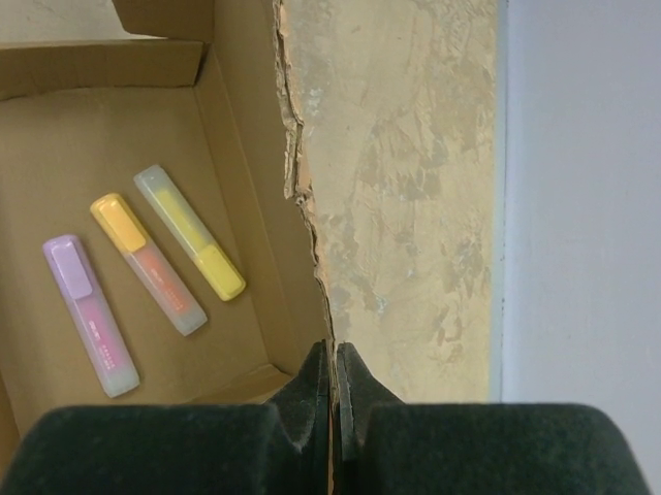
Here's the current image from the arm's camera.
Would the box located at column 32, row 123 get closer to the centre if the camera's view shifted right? no
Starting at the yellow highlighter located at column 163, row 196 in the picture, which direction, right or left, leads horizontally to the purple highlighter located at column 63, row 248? left
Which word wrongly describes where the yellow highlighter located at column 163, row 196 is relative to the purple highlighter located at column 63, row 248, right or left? left
